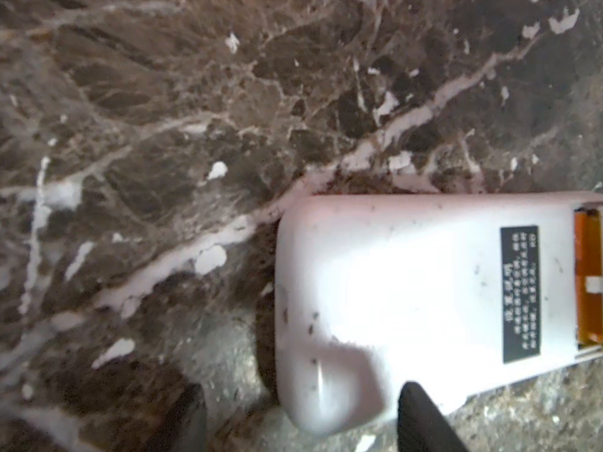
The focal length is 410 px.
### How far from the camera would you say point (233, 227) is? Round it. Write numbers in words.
Ten centimetres.

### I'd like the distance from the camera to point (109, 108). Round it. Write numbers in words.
Nine centimetres.

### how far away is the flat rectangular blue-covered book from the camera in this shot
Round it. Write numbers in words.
Not in this picture.

